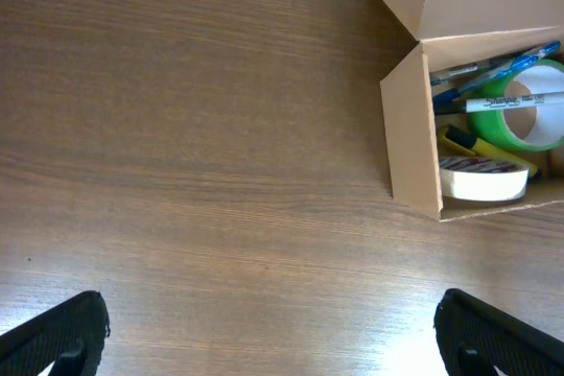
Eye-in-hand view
<question>If this image loads line by line from the top down, which of the yellow highlighter at pixel (x=463, y=142) or the flap lid at pixel (x=436, y=19) appears on screen first?</question>
<answer>The flap lid.</answer>
<question>If a hand at the photo's centre retreats from the white tape roll at pixel (x=479, y=179), does it go right or left?</question>
<answer>Left.</answer>
<question>If you read the photo like a line of English text, does the yellow highlighter at pixel (x=463, y=142) come before or after the middle?</question>
<answer>After.</answer>
<question>If you push the yellow highlighter at pixel (x=463, y=142) toward the centre of the photo, on which side of it are you, left or right?</question>
<answer>Right.</answer>
